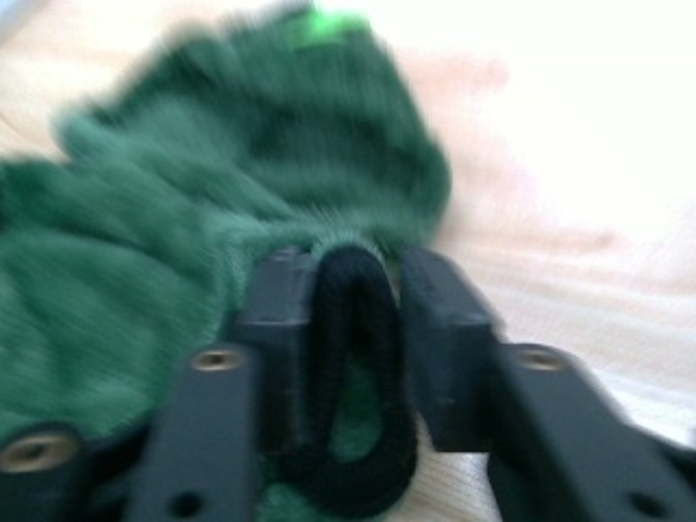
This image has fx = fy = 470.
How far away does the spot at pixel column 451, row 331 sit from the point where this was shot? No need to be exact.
0.08 m.
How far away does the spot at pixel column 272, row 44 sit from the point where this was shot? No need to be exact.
0.17 m.
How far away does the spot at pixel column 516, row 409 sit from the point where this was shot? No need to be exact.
0.06 m.
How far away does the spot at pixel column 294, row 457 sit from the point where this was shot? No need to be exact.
0.09 m.
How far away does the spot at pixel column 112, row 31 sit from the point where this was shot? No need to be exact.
0.23 m.
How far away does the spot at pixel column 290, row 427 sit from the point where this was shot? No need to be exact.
0.08 m.
